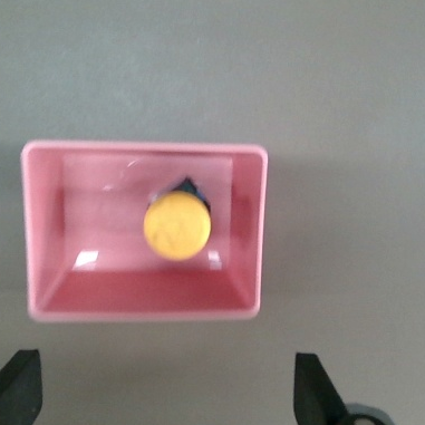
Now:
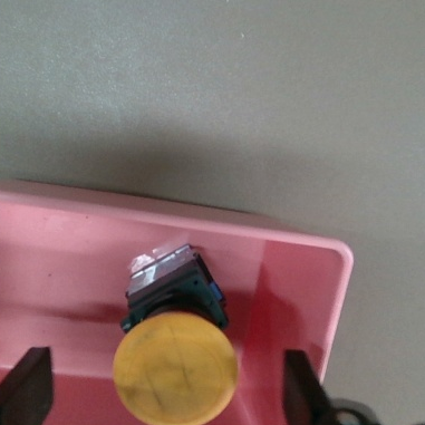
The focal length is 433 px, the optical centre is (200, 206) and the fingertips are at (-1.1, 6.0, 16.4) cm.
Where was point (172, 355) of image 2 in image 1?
[174, 213]
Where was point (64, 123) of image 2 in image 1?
[97, 110]
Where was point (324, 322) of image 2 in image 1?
[258, 198]
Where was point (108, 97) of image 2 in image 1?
[121, 91]
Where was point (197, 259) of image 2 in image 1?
[189, 181]
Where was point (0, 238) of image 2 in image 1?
[68, 186]
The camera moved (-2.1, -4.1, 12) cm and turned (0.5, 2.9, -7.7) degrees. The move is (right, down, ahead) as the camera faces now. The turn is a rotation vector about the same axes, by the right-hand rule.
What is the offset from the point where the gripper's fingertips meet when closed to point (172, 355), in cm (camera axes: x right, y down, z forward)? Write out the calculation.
In image 1: (174, 213)
Lens distortion: small
With the camera's turn undone = (174, 213) rotated by (-0.5, -2.9, 7.7) degrees = (151, 212)
Disparity in y = 212 - 355 = -143 px
Pixels from centre = 212 - 206 = 6 px
Depth = (focal length · move down - pixels from centre · move ahead) / disparity = (433 · (-4.1) - 6 · 12) / (-143) = (-1775.3 - 72) / (-143) = -1847.3 / (-143) = 12.9 cm
Right of the camera = (x - centre x) · depth / focal length = (172 - 200) · 12.9 / 433 = -0.8 cm
Down from the camera = (y - centre y) · depth / focal length = (355 - 206) · 12.9 / 433 = 4.4 cm
Offset = (right, down, depth) - fingertips = (-0.8, 4.4, 12.9) - (-1.1, 6.0, 16.4) = (0.3, -1.6, -3.5) cm
Would closing now pinch that exact spot? no
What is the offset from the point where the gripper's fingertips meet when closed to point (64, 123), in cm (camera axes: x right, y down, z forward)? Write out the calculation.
In image 1: (97, 110)
Lens distortion: small
With the camera's turn undone = (97, 110) rotated by (-0.5, -2.9, 7.7) degrees = (88, 98)
Disparity in y = 98 - 123 = -25 px
Pixels from centre = 98 - 206 = -108 px
Depth = (focal length · move down - pixels from centre · move ahead) / disparity = (433 · (-4.1) - (-108) · 12) / (-25) = (-1775.3 - (-1296)) / (-25) = -479.3 / (-25) = 19.2 cm
Right of the camera = (x - centre x) · depth / focal length = (64 - 200) · 19.2 / 433 = -6.0 cm
Down from the camera = (y - centre y) · depth / focal length = (123 - 206) · 19.2 / 433 = -3.7 cm
Offset = (right, down, depth) - fingertips = (-6.0, -3.7, 19.2) - (-1.1, 6.0, 16.4) = (-4.9, -9.7, 2.8) cm
Would closing now pinch that exact spot? no
